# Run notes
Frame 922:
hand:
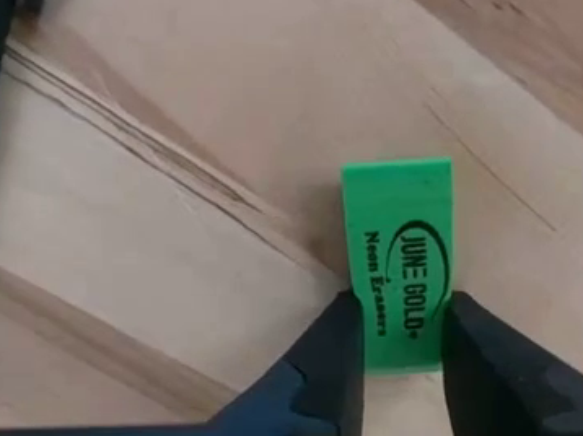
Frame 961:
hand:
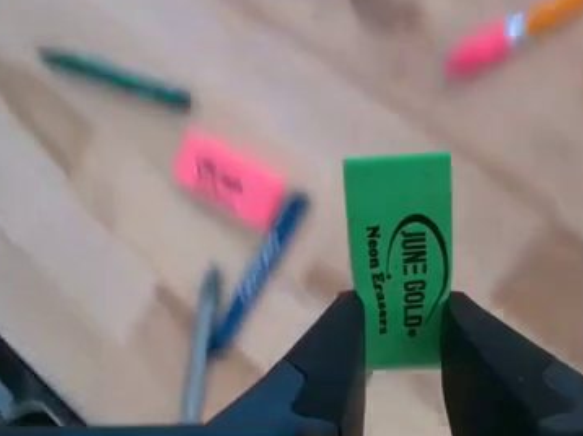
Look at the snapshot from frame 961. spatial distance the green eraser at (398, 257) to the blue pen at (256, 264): 6in
